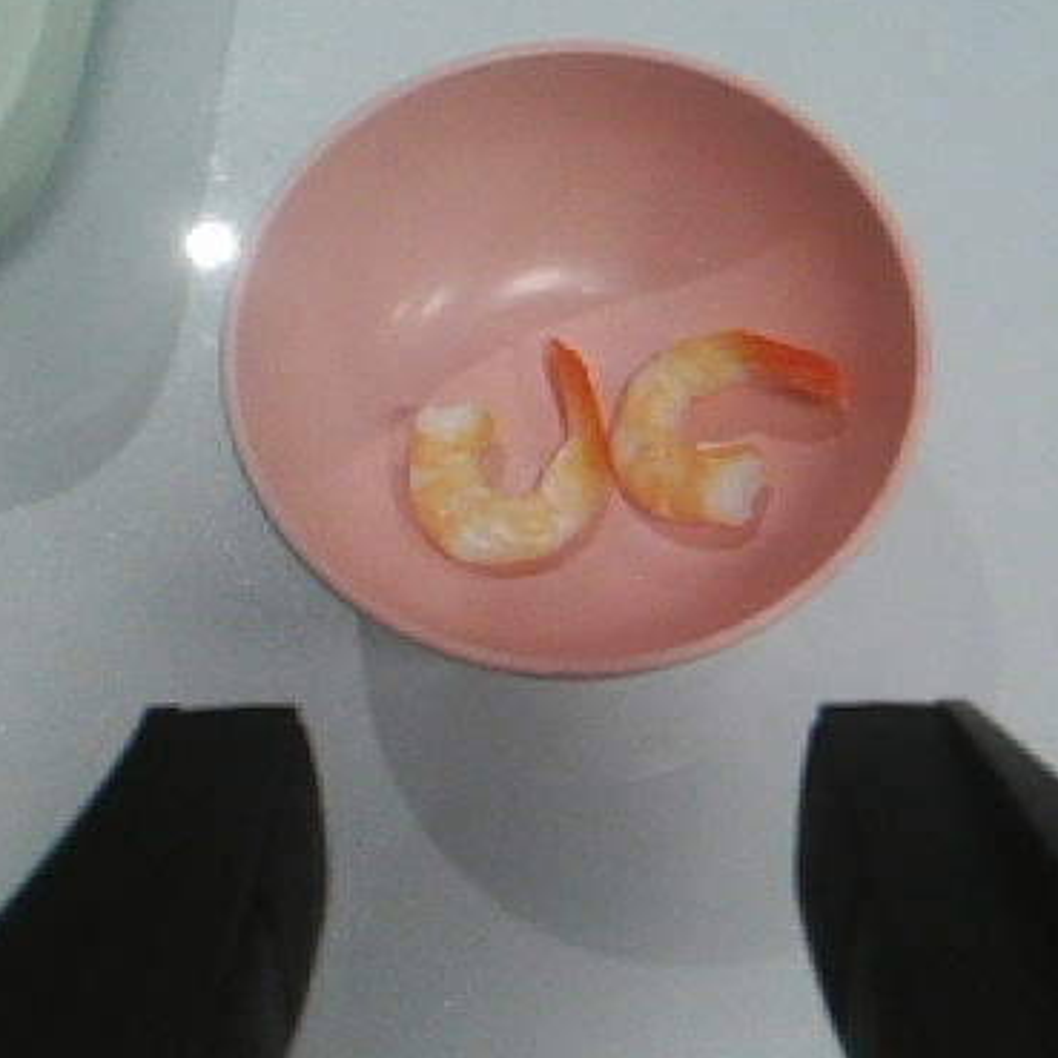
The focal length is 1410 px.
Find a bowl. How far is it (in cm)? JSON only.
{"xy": [615, 199], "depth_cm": 32.4}
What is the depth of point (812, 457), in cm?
29.9
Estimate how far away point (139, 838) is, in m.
0.09
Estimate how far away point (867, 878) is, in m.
0.09
